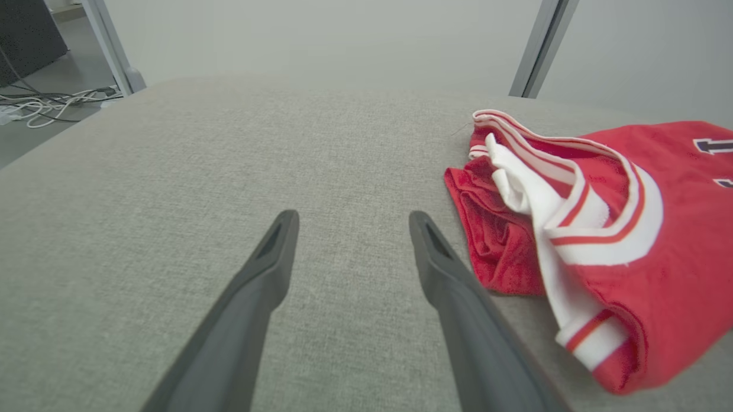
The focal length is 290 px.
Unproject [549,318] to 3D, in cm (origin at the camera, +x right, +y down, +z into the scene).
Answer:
(9.1, 5.6, 14.3)

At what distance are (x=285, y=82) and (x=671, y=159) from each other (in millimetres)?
390

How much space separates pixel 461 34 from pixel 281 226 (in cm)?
64.1

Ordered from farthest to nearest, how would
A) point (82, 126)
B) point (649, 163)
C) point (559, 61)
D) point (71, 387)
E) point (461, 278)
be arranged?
point (559, 61) > point (82, 126) > point (649, 163) > point (71, 387) > point (461, 278)

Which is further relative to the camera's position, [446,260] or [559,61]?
[559,61]

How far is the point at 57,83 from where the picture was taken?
3.874 ft

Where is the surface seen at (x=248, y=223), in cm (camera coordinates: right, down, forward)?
(-7.5, 1.1, 18.2)

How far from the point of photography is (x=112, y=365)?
12.6 centimetres

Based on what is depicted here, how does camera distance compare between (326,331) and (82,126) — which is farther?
(82,126)

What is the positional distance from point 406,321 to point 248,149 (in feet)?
0.613

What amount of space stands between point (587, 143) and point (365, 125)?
0.588ft

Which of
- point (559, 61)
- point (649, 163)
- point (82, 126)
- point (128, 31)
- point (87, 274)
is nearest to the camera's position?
point (87, 274)

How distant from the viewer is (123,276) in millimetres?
155

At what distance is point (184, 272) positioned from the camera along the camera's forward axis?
157 millimetres

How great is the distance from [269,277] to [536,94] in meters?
0.747

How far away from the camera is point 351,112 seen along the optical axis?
0.990ft

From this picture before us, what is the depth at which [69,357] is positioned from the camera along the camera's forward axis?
12.7 centimetres

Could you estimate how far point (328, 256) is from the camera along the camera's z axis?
0.546 ft

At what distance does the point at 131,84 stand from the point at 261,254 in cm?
105.6

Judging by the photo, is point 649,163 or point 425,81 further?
point 425,81

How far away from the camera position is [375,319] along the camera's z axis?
0.143 m

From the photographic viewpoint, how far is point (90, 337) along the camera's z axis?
0.438 ft

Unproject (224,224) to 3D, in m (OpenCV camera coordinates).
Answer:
(-0.090, 0.012, 0.181)
